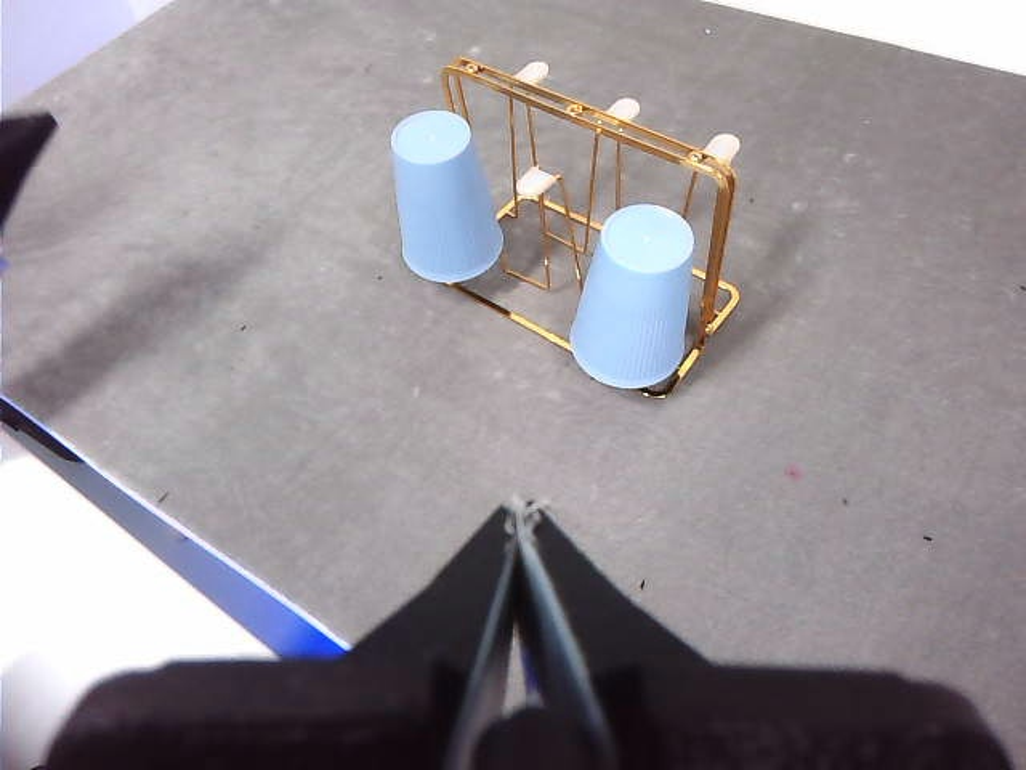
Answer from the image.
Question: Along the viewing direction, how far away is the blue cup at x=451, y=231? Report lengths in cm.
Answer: 51.4 centimetres

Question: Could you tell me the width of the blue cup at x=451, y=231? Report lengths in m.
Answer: 0.064 metres

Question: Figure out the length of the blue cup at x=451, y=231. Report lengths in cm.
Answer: 12.1 centimetres

